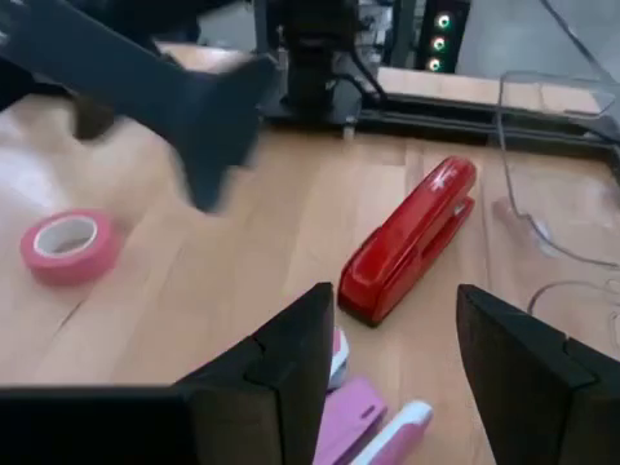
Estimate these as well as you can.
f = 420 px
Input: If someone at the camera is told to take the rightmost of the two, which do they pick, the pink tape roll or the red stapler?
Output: the red stapler
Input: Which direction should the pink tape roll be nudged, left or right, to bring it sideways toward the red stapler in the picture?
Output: right
